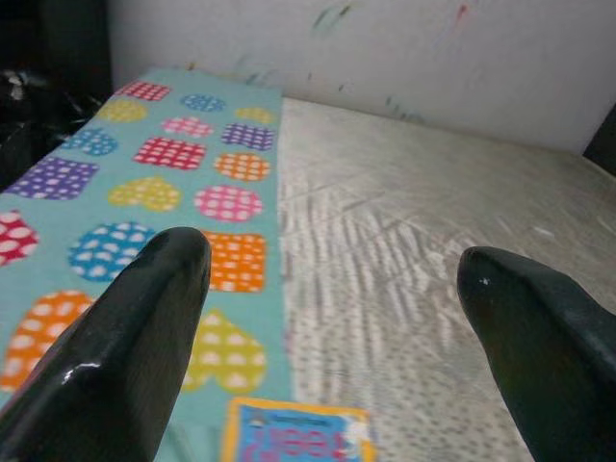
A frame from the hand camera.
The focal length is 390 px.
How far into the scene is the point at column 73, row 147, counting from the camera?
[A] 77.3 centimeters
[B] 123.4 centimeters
A
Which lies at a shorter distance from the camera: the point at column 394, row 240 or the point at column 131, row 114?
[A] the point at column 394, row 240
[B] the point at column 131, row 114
A
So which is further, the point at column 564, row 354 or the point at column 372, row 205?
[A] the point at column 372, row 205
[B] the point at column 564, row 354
A
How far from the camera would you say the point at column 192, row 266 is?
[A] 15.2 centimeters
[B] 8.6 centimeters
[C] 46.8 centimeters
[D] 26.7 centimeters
B
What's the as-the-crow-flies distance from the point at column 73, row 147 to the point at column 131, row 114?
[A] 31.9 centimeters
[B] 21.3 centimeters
B
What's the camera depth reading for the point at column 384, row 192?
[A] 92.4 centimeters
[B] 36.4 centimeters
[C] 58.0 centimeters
A
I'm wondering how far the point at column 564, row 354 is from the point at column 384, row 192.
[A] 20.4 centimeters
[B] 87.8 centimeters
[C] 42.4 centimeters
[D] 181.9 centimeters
B
